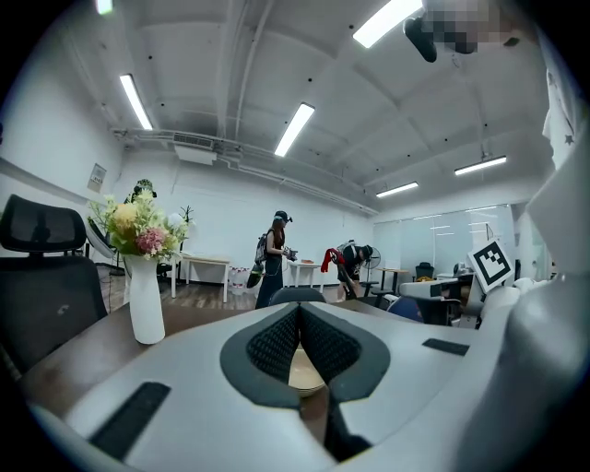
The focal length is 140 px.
Query: Work out whether the surface at (299,151) or the surface at (376,120) is the more distant one.
Result: surface at (299,151)
Query: how far away is the surface at (291,167) from the camera in this shot
Answer in centimeters. Just the number.
Result: 356
Query: distance from camera to the surface at (259,193)? Answer in centimeters. Just the number.
Result: 331
Query: what's the real distance the surface at (376,120) to the surface at (315,146)
Answer in centimeters. Just the number.
Result: 151
Query: Depth reading at the surface at (276,284)? Answer in centimeters. Just the number.
Result: 174
Query: am i right that the surface at (315,146) is further from camera than the surface at (321,176)
Reply YES or NO.
Result: NO
